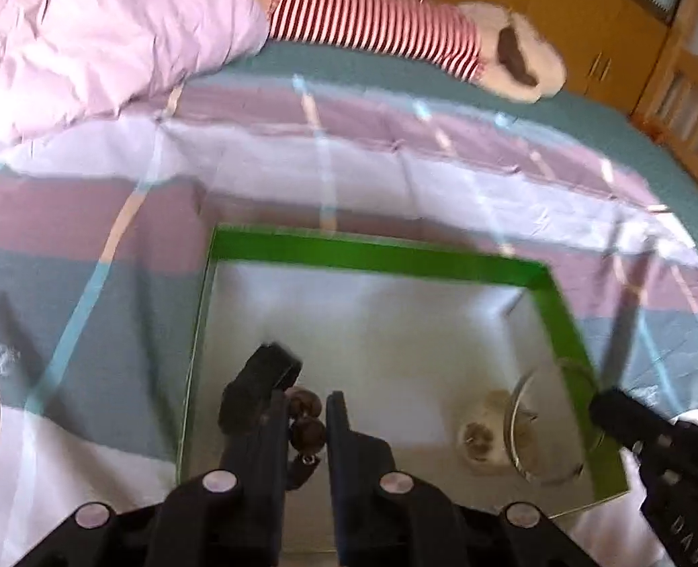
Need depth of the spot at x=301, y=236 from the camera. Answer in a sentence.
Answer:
The camera is separated from the spot at x=301, y=236 by 28 cm.
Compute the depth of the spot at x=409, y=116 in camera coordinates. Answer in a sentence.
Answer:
Relative to the camera, the spot at x=409, y=116 sits at a depth of 63 cm.
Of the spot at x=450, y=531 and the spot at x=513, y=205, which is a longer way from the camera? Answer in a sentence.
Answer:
Given the spot at x=450, y=531 and the spot at x=513, y=205, the farther one from the lens is the spot at x=513, y=205.
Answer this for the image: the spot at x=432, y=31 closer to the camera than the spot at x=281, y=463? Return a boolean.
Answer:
false
